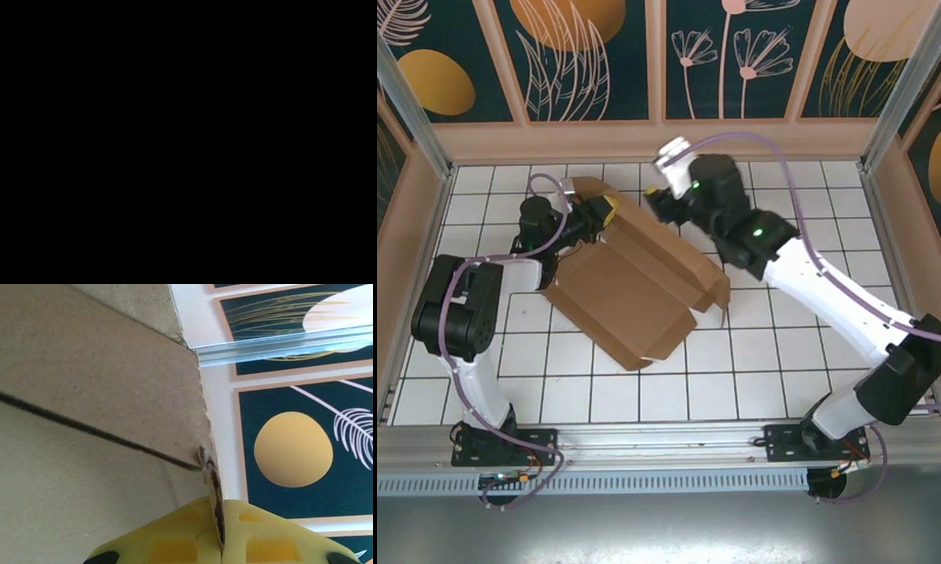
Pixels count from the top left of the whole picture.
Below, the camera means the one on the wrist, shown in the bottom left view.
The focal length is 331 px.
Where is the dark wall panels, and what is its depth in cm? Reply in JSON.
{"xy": [323, 445], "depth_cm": 76.4}
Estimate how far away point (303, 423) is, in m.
0.783
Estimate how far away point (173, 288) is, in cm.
55.9
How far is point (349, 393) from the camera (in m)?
0.777
